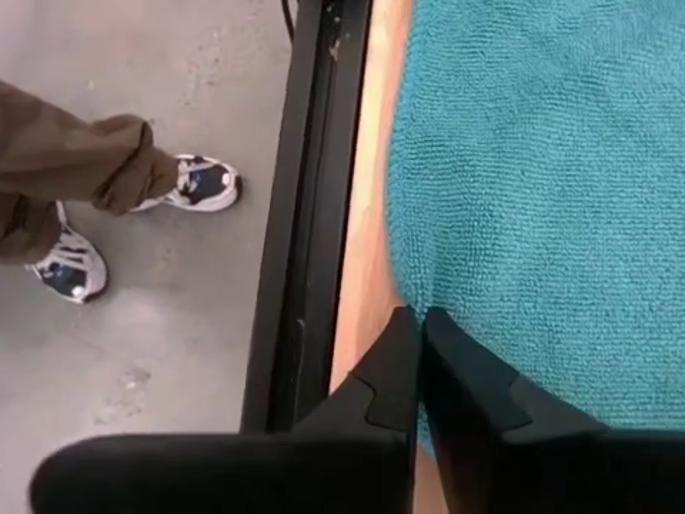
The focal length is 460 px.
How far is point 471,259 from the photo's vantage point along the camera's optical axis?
108mm

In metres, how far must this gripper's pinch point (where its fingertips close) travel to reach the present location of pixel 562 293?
0.035

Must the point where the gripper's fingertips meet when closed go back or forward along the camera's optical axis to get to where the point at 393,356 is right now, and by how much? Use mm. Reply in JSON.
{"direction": "back", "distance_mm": 27}

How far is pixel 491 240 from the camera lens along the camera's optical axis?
0.109 metres

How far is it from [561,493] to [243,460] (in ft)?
0.097

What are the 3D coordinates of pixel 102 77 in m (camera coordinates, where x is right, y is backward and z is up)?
(-0.472, -0.950, 0.354)

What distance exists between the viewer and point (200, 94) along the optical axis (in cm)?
91.2

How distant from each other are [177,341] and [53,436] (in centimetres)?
27.5

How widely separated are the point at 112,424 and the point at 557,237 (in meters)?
0.901

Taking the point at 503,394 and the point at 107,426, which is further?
the point at 107,426

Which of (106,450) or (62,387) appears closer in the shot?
(106,450)

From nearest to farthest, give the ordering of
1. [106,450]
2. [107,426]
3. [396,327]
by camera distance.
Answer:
1. [106,450]
2. [396,327]
3. [107,426]

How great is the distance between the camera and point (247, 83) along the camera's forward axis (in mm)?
901

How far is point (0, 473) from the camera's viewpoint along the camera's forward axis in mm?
854

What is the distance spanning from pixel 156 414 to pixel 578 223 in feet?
2.795

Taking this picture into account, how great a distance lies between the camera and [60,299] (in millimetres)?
884

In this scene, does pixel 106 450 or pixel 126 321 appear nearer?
pixel 106 450

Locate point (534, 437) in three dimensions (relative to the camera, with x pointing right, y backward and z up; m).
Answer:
(0.023, -0.052, -0.021)

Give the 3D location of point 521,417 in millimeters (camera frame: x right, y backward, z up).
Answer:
(23, -58, -21)

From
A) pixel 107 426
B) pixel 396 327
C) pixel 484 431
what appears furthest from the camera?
pixel 107 426

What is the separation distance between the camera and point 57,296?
887mm

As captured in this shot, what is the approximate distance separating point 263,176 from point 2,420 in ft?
2.088

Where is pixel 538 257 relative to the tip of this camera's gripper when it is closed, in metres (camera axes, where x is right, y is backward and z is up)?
(0.028, -0.001, 0.019)

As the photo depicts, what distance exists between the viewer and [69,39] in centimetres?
97.4

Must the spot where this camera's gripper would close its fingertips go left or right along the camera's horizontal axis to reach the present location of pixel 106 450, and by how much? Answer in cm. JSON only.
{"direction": "left", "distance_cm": 3.7}

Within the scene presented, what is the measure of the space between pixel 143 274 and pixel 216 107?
34.0 centimetres

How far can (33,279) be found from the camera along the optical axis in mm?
900
